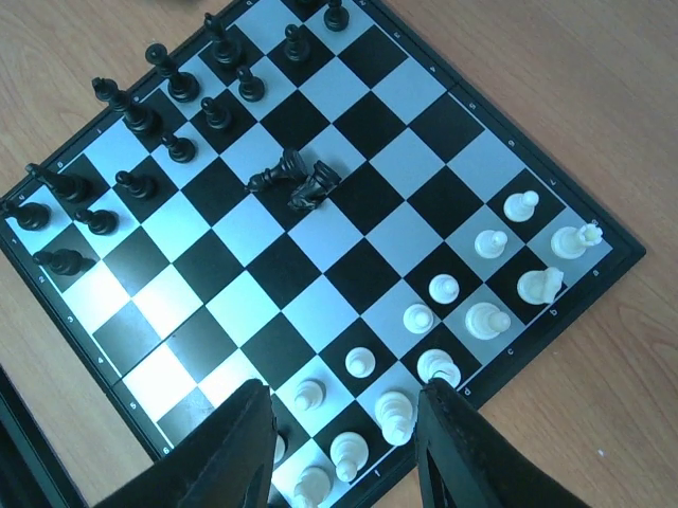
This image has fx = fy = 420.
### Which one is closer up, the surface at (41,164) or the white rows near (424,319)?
The white rows near (424,319)

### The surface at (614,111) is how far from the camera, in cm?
About 25.1 centimetres

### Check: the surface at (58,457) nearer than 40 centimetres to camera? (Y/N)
Y

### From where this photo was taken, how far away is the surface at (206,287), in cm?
About 24.0 centimetres

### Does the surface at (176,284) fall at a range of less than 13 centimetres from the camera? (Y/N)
N

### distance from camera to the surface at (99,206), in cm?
About 25.3 centimetres

